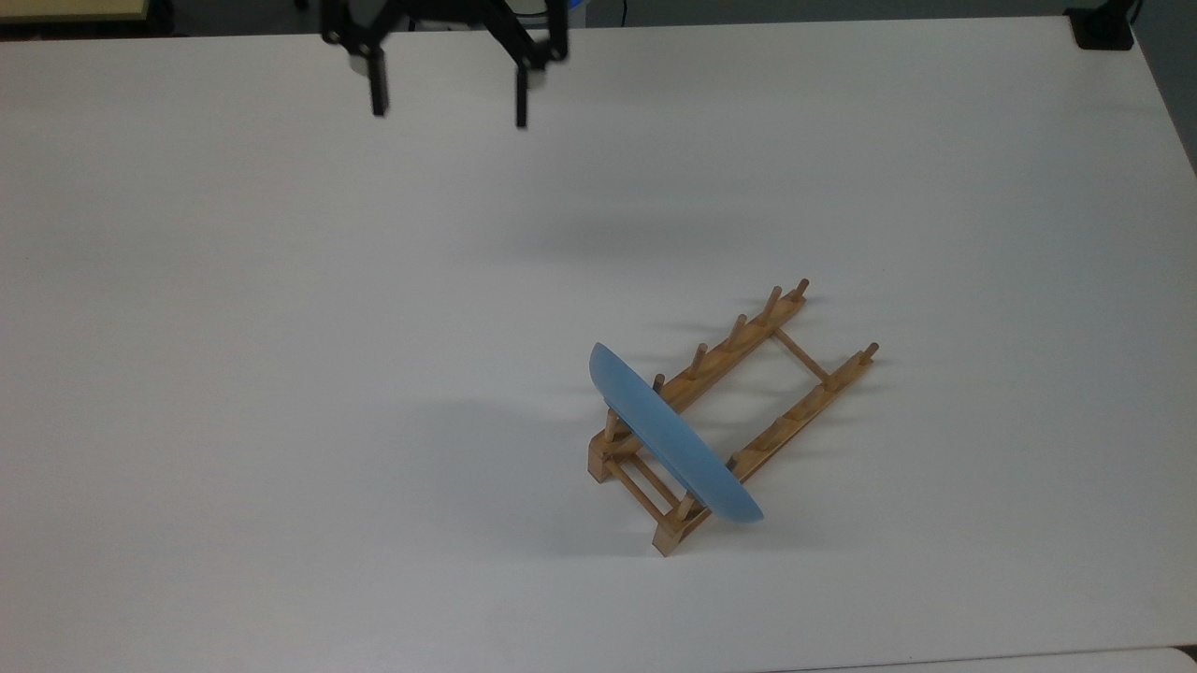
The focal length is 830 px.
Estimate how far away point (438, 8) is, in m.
0.503
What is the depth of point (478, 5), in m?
0.496
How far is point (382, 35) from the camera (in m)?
0.511
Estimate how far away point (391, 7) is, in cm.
49.7
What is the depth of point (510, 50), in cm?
51.6
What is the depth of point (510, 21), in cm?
51.3
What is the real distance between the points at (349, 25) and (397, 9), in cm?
4.3
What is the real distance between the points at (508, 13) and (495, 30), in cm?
2.8
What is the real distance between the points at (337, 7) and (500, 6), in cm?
9.9
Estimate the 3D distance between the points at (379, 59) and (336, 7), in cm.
4.0
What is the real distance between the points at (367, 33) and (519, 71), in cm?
9.5
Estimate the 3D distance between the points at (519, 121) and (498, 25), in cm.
6.3
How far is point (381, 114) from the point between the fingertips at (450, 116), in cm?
4.5
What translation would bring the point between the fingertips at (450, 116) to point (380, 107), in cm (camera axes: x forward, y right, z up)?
-1.3, -4.3, 0.3
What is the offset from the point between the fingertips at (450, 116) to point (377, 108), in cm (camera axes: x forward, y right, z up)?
-1.4, -4.5, 0.1
